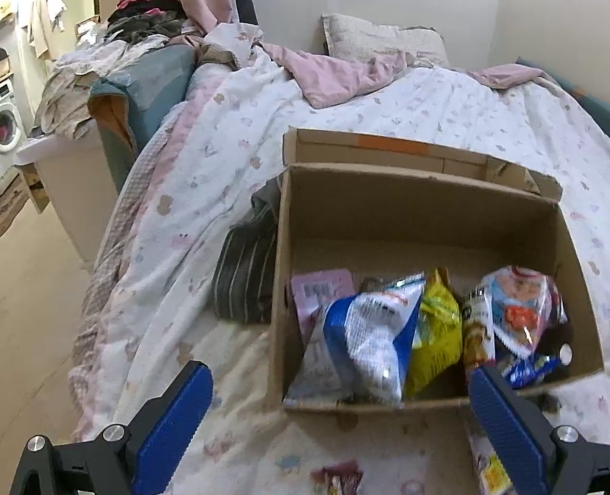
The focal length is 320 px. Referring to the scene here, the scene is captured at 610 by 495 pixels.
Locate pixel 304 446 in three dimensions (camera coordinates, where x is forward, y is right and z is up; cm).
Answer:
(21.9, -0.4, -15.7)

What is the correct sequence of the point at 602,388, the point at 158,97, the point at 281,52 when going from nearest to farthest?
1. the point at 602,388
2. the point at 158,97
3. the point at 281,52

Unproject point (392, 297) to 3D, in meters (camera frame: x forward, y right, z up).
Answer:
(0.219, 0.061, -0.035)

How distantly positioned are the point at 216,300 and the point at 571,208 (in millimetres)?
609

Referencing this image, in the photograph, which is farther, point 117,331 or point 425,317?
point 117,331

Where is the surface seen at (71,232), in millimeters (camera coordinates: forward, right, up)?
(767, -695, 61)

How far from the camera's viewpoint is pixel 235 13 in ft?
2.822

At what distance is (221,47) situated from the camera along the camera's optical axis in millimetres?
658

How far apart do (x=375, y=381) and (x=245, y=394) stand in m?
0.131

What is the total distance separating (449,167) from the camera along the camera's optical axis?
1.394 ft

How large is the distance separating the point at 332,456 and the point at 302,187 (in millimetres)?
225

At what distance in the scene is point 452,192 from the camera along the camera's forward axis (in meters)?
0.268

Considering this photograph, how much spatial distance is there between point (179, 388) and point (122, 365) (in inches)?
9.90

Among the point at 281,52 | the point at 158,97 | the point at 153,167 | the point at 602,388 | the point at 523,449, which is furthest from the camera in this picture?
the point at 281,52

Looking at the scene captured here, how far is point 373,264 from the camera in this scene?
0.328m

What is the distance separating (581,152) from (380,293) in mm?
936

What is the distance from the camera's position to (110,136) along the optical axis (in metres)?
0.395

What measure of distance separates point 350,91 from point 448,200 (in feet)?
2.011

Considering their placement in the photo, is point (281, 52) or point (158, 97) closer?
point (158, 97)

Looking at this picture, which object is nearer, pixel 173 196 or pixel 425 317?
pixel 425 317

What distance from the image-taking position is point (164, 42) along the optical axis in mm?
649

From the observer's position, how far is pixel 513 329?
227mm

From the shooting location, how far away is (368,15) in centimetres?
128.6
